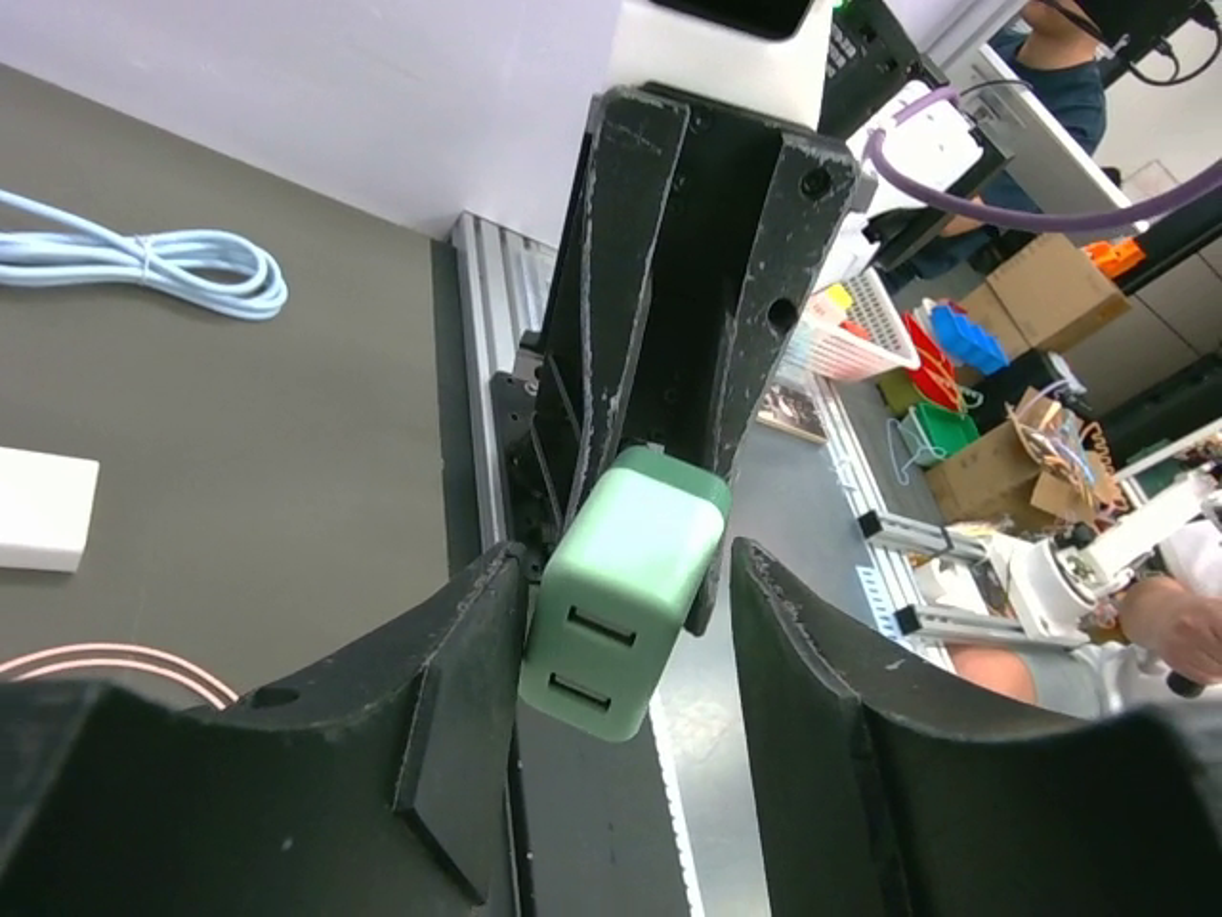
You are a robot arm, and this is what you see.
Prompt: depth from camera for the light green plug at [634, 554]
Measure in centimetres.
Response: 13.1 cm

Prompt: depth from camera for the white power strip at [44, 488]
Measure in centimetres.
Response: 36.4 cm

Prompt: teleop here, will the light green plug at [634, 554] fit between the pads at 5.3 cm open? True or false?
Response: true

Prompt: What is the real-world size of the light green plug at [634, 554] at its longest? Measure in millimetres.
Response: 56 mm

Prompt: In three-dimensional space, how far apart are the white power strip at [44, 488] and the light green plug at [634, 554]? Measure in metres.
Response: 0.370 m

